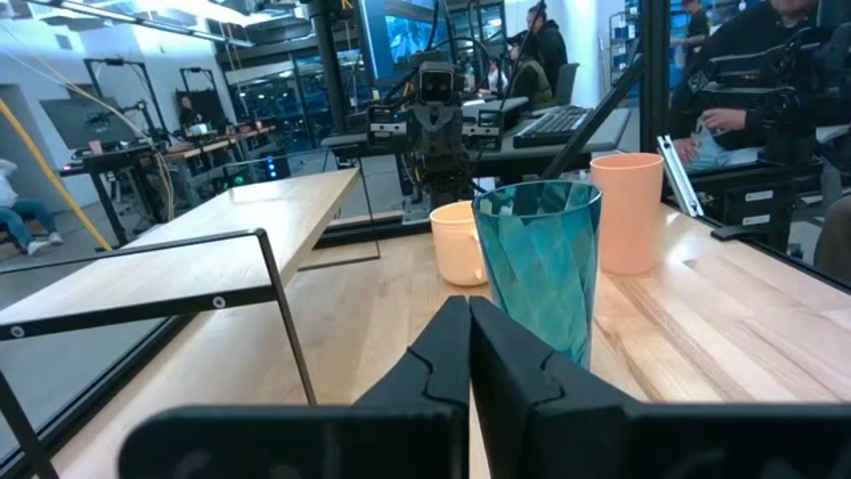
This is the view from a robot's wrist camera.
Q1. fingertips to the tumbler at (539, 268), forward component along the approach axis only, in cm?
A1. about 16.0 centimeters

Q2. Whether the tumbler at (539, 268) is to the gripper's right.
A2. yes

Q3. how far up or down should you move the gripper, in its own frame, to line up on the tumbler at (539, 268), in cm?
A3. down 5.5 centimeters

